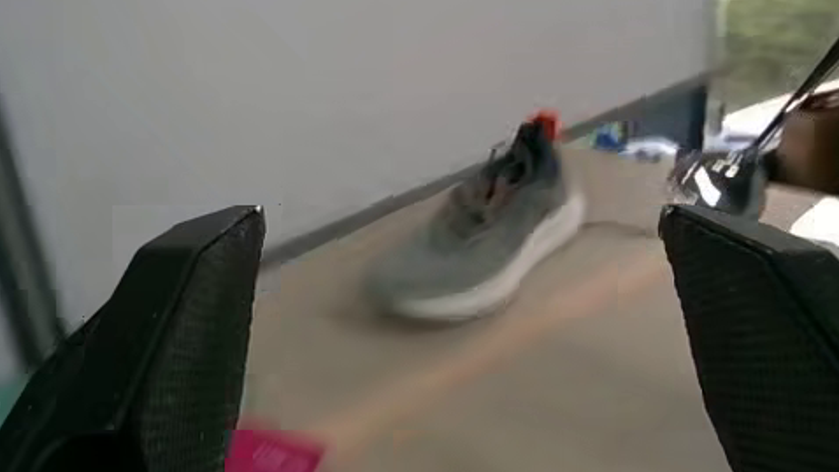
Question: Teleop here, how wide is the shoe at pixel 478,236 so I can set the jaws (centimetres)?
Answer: 9.9 centimetres

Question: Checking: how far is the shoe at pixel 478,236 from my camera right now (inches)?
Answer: 23.8 inches

